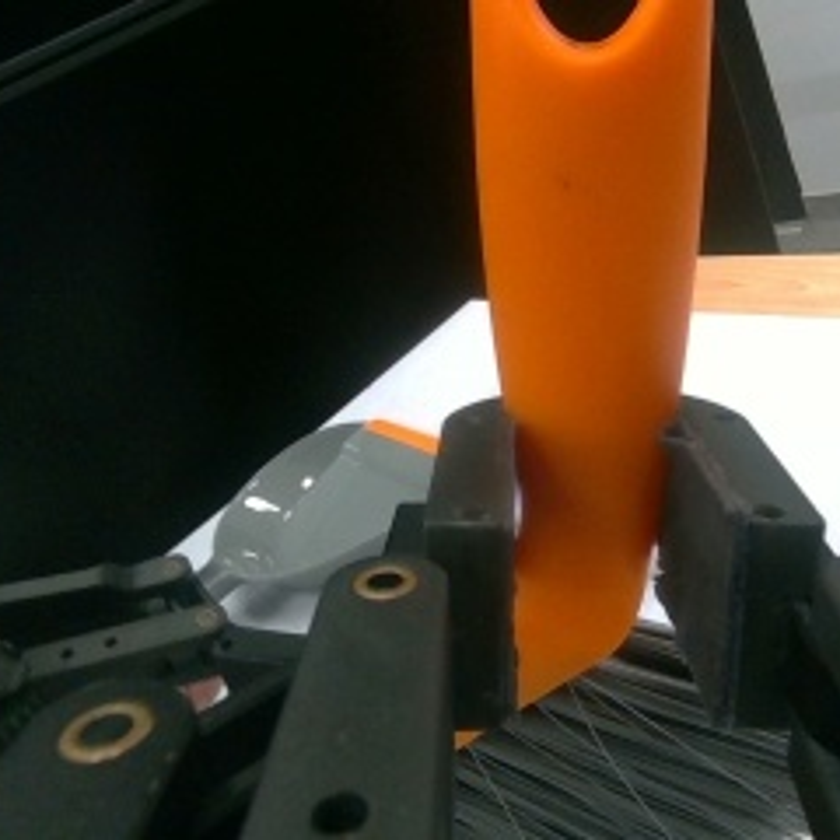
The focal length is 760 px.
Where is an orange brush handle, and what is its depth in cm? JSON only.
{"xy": [589, 110], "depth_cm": 7.7}
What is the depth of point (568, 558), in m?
0.103
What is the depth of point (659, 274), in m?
0.086
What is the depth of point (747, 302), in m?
0.501
